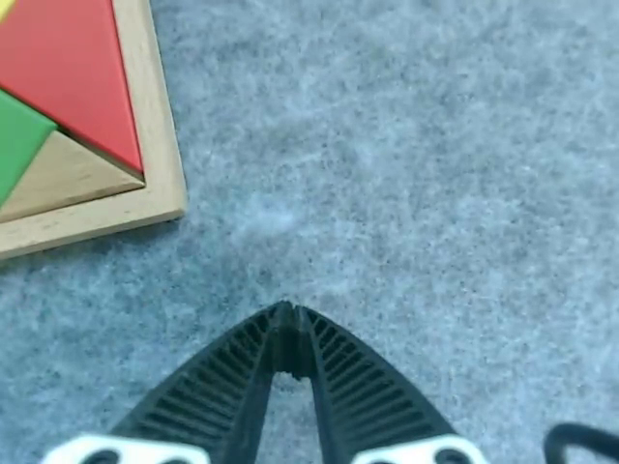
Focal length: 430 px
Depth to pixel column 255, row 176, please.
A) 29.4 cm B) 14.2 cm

B

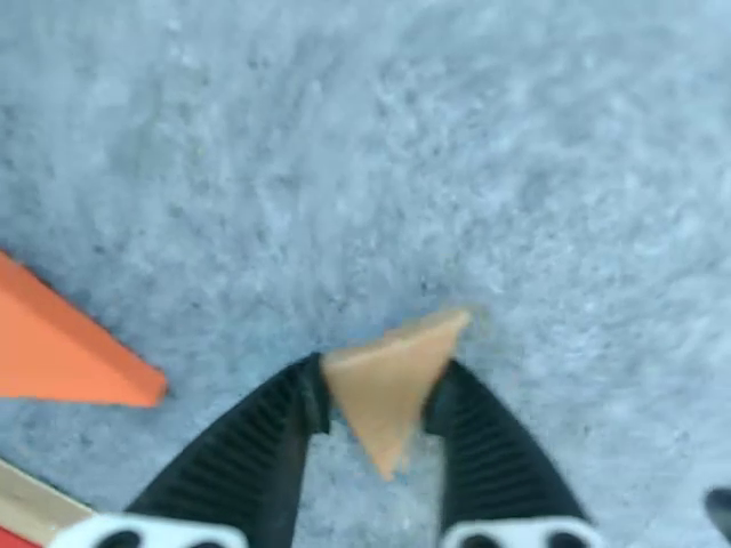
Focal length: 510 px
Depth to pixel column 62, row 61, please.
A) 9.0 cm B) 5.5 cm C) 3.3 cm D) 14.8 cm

A

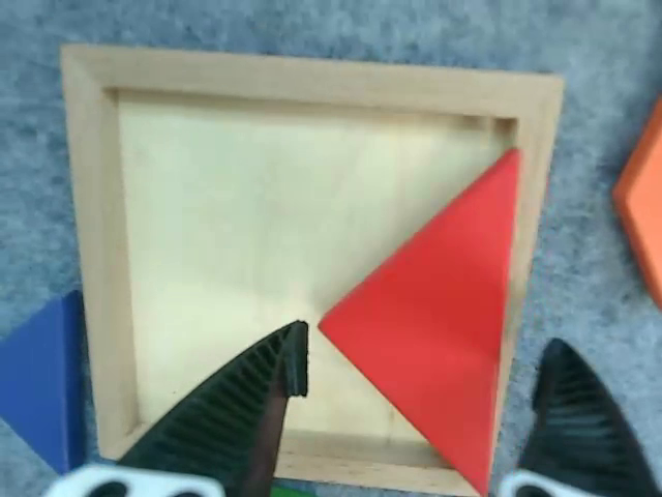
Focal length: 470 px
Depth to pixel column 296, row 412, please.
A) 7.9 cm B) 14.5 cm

B

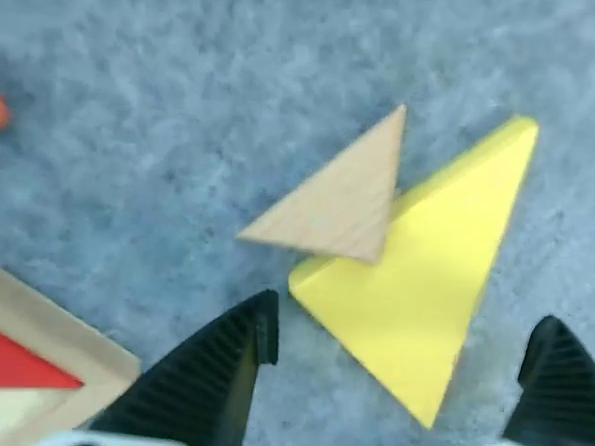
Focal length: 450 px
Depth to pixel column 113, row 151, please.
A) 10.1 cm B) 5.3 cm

A

